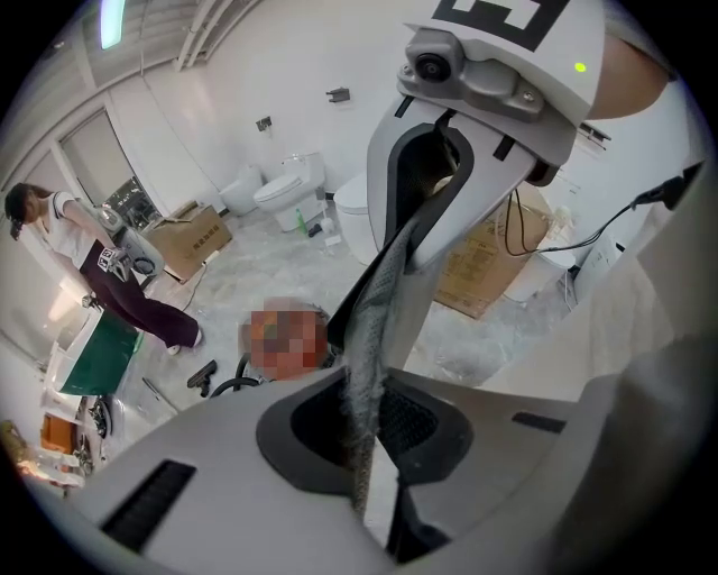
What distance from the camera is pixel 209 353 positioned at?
2.796 feet

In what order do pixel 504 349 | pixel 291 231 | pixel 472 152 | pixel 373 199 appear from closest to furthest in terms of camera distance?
pixel 472 152 → pixel 373 199 → pixel 504 349 → pixel 291 231

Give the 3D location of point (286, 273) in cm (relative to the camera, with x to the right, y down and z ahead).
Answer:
(-52.4, -8.2, 120.2)

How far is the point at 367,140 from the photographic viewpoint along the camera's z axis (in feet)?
3.973

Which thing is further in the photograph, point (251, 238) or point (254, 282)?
point (251, 238)

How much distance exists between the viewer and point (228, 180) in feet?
6.749

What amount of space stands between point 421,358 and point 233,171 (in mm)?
3409

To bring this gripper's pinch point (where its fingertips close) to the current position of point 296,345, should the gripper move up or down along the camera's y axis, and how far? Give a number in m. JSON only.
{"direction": "down", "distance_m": 0.104}

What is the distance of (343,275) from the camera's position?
1126 millimetres

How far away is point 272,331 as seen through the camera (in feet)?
1.425

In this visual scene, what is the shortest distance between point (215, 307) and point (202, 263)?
0.806 m

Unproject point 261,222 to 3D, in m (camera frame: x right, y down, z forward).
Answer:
(-1.149, -0.745, 1.821)

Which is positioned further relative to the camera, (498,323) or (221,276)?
(221,276)

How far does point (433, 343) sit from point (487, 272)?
423mm

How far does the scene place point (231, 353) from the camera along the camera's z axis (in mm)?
844

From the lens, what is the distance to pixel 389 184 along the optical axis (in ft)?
0.300

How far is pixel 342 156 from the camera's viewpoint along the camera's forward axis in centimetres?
143.0

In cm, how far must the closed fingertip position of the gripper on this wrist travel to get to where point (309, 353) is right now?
34.4

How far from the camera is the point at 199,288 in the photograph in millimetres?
1260

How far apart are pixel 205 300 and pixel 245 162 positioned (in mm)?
2319

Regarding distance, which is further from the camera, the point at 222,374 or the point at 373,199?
the point at 222,374

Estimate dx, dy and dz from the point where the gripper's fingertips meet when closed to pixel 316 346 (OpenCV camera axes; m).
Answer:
(-0.113, 0.109, 0.310)

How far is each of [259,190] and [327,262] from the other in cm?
98.5

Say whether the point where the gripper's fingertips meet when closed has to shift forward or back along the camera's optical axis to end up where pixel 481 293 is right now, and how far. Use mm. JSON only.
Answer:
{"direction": "forward", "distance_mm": 559}

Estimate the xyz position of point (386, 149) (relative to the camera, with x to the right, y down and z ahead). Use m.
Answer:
(0.017, -0.080, 0.084)

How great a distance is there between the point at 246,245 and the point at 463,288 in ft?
6.242

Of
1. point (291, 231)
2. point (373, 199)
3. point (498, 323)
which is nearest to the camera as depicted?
point (373, 199)
